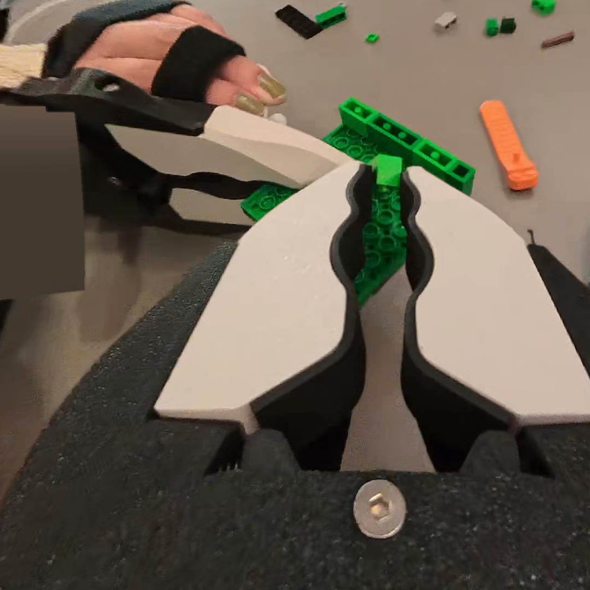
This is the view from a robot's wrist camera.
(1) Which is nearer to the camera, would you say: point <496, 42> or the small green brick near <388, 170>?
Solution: I'd say the small green brick near <388, 170>.
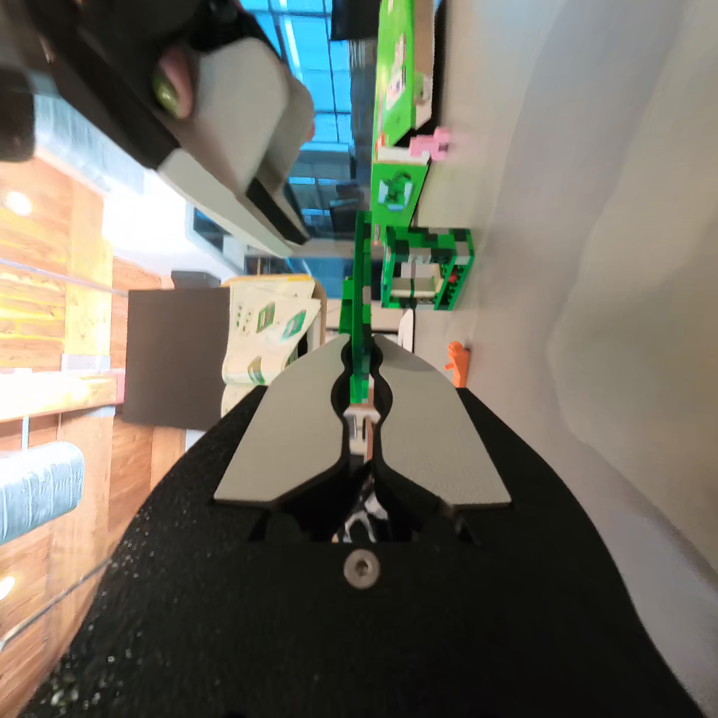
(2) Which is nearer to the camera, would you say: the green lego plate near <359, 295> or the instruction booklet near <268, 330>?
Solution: I'd say the green lego plate.
